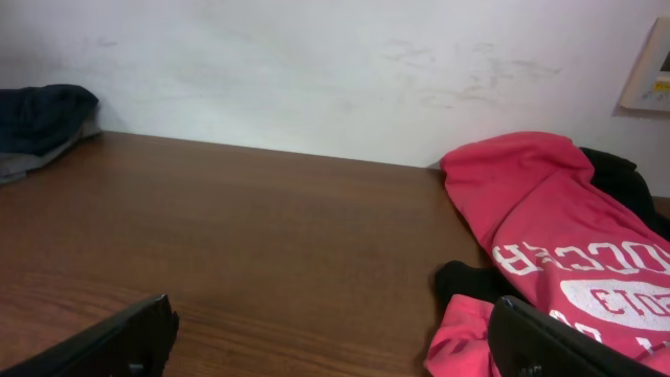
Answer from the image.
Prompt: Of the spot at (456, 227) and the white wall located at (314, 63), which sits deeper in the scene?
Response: The more distant is the white wall located at (314, 63).

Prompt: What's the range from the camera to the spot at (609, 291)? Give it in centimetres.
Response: 30.8cm or so.

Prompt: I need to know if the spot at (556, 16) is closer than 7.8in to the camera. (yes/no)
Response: no

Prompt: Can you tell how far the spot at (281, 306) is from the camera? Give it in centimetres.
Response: 32.0cm.

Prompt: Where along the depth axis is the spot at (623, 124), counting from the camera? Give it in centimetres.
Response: Close to 52.3cm.

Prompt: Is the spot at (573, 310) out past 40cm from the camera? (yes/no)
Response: no

